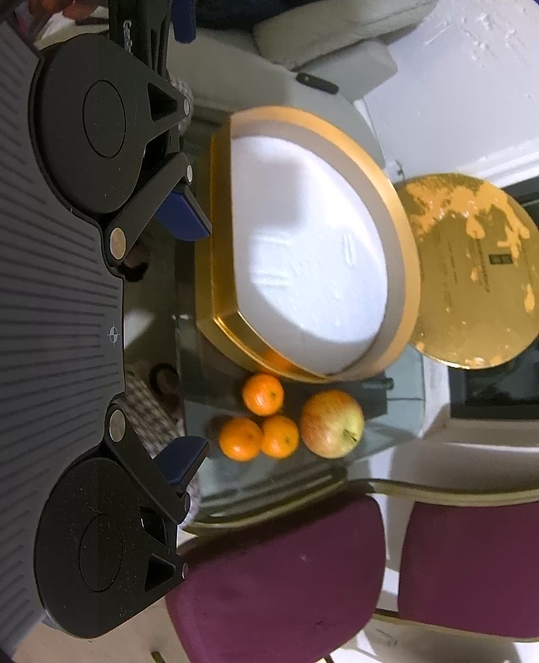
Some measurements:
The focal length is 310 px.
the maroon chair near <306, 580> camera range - 14 in
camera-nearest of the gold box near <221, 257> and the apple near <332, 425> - the gold box
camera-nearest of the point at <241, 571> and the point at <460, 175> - the point at <241, 571>
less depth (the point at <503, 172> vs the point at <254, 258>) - the point at <254, 258>
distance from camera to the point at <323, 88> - 18 in
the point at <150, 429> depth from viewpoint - 10 in
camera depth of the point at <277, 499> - 16 in
